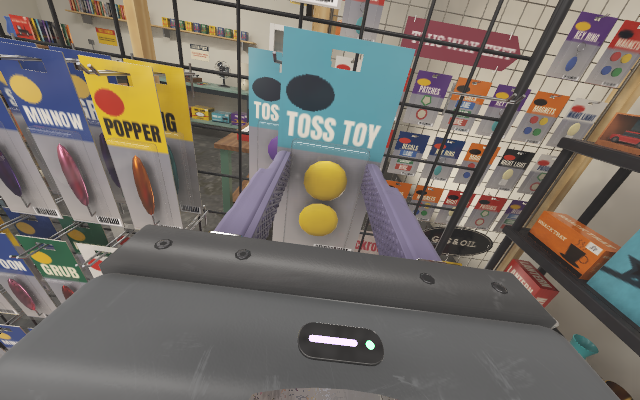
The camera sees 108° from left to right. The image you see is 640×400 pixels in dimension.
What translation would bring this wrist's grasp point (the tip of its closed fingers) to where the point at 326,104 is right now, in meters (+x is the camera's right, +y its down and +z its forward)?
(-0.001, -0.047, -0.027)

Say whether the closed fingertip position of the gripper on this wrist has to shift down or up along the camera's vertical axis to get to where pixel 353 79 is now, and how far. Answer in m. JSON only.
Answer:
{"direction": "up", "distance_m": 0.061}

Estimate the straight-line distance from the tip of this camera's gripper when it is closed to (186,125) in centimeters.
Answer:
18.9

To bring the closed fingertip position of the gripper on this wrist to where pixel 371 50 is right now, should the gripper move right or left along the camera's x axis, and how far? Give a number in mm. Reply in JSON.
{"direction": "right", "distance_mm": 29}

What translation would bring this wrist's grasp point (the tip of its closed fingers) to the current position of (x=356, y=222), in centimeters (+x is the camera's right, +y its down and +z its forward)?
(3.1, 4.9, 3.0)

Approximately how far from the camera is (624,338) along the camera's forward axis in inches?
26.01

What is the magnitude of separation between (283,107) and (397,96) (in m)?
0.087

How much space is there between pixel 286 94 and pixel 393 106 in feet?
0.269

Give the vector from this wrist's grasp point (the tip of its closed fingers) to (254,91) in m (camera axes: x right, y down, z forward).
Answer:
(-0.082, -0.099, 0.064)

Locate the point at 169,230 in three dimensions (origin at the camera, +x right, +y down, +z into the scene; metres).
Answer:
(-0.049, 0.010, 0.077)

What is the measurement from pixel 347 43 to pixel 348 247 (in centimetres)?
18.5

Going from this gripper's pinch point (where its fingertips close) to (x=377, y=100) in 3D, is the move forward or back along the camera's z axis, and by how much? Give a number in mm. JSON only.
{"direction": "back", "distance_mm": 30}

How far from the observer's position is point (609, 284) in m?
0.748

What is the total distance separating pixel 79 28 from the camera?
4013 millimetres

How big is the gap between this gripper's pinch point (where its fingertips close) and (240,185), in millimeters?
231

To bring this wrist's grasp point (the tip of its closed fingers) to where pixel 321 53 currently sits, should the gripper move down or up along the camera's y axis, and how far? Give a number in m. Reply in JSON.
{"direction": "up", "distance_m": 0.076}

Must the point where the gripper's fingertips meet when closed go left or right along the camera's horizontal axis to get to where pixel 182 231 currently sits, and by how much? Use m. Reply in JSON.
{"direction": "left", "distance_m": 0.052}

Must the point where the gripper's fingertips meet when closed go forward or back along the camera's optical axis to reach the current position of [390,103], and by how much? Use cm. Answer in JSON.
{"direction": "back", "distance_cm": 2.9}

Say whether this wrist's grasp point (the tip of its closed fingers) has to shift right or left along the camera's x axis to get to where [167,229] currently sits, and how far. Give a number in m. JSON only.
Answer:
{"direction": "left", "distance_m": 0.056}

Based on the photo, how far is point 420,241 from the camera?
0.110 metres
